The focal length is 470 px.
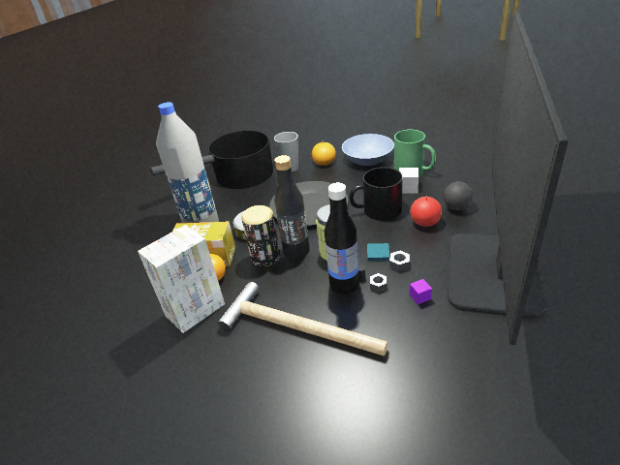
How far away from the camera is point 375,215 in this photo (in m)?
1.099

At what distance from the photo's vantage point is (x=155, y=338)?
881 millimetres

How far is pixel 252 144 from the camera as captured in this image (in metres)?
1.374

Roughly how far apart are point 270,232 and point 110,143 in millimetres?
932

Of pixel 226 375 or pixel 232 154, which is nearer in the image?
pixel 226 375

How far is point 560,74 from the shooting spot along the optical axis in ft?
5.539

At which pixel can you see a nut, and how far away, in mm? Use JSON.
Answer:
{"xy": [401, 263], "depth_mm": 946}

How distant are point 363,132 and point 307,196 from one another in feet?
1.286

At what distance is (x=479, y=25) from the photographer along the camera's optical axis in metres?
2.264

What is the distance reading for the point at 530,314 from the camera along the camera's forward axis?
827 mm

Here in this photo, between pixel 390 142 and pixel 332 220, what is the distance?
570 mm

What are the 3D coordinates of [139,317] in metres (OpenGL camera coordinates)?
(-0.342, -0.169, -0.930)

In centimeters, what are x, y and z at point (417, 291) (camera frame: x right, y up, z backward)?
(20.0, -10.9, -86.8)

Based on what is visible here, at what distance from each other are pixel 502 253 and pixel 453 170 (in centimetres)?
49.5

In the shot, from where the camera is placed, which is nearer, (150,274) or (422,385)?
(422,385)

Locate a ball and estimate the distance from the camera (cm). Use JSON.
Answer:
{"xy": [458, 196], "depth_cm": 105.9}

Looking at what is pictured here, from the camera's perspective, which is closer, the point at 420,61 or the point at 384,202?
the point at 384,202

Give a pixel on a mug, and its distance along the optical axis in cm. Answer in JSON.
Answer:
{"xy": [381, 198], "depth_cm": 106.3}

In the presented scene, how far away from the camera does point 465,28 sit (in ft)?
7.377

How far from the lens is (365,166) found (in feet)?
4.296

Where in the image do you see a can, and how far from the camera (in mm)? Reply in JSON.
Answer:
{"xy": [261, 235], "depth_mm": 956}
